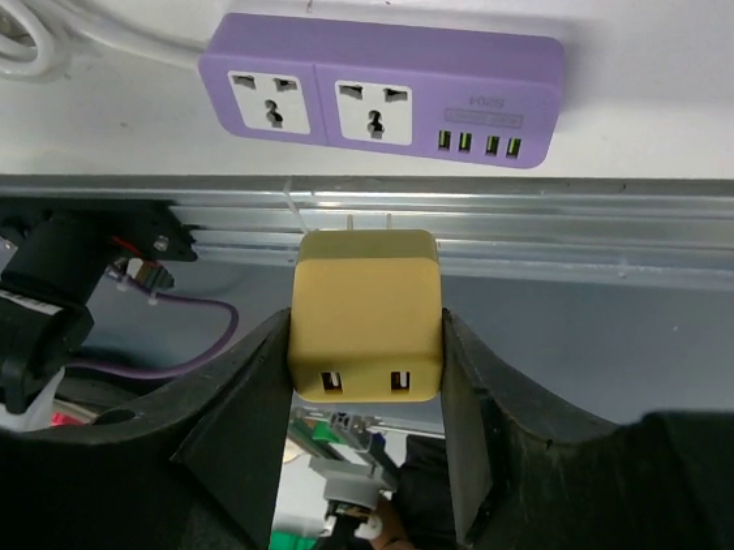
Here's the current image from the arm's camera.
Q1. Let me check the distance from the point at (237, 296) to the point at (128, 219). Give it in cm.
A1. About 13.2 centimetres

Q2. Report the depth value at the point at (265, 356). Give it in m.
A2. About 0.110 metres

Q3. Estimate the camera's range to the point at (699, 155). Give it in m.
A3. About 0.242 metres

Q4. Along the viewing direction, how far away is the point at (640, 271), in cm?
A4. About 32.6 centimetres

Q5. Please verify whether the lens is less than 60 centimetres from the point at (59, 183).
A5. Yep

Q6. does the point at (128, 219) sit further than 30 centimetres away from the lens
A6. Yep

